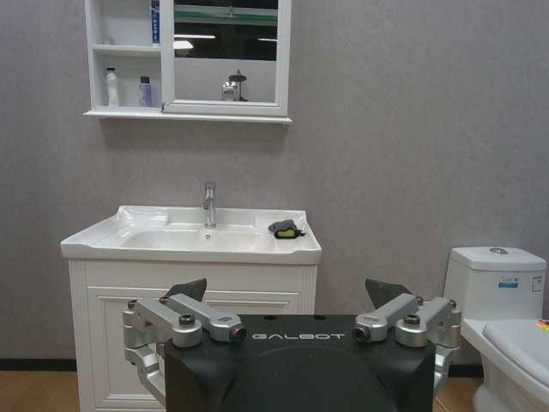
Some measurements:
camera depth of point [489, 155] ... 1.3m
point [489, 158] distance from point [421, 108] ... 0.4m
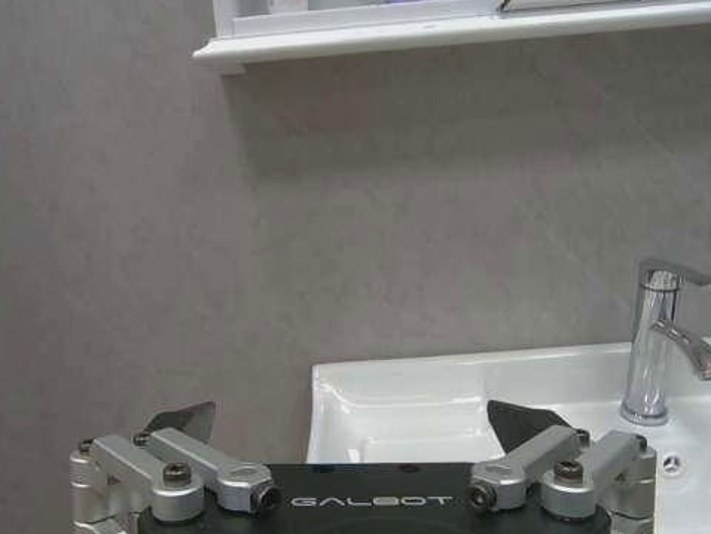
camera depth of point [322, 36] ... 0.5m
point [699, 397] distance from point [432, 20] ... 0.6m
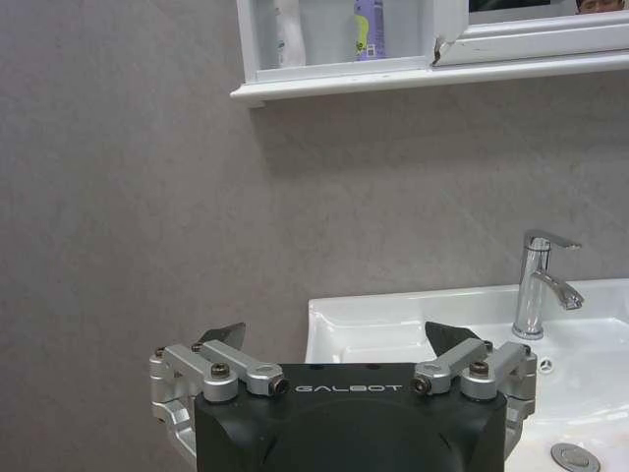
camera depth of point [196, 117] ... 0.6m
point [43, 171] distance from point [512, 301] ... 0.9m
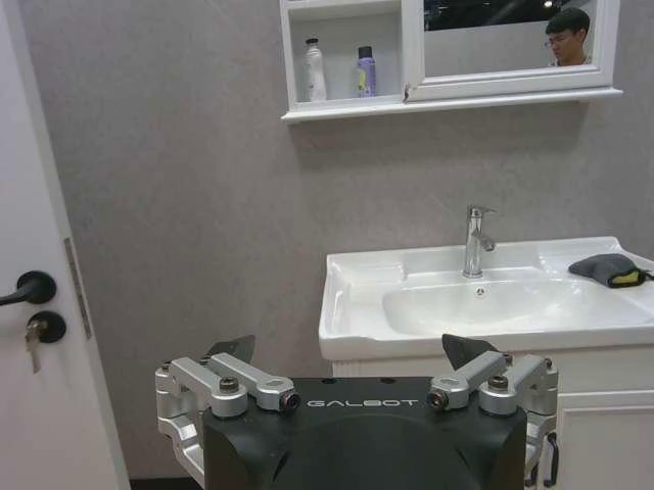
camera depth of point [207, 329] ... 1.1m
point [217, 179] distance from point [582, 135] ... 1.0m
